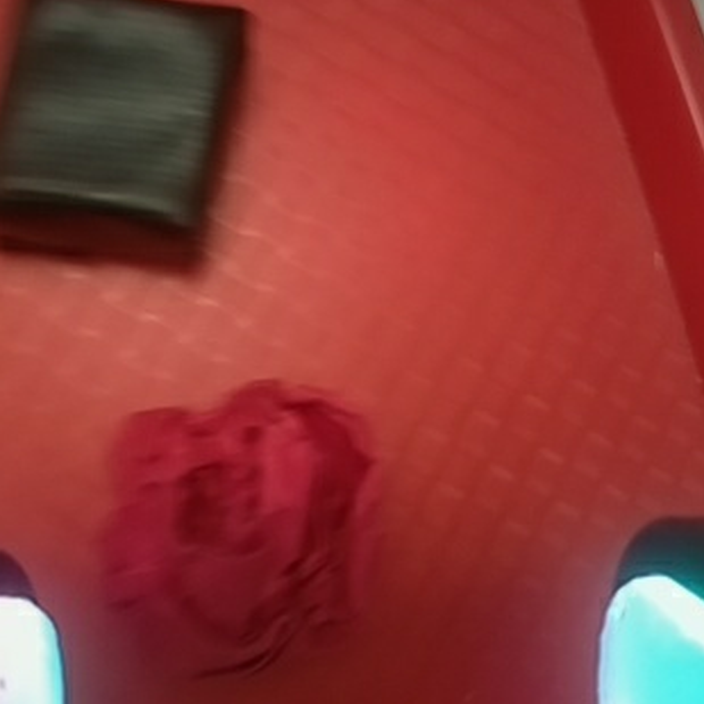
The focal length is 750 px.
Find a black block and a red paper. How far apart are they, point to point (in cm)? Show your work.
Black block: pixel (112, 107), depth ~ 13.0 cm
Red paper: pixel (237, 523), depth ~ 10.9 cm
Gap in the image plane ~ 7.1 cm
Depth gap = 13.0 - 10.9 = 2.1 cm
Total distance = sqrt(gap in the image plane**2 + depth gap**2) = sqrt(7.1**2 + 2.1**2) = 7.4 cm
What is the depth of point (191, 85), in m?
0.133
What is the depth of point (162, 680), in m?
0.139
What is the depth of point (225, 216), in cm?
15.2
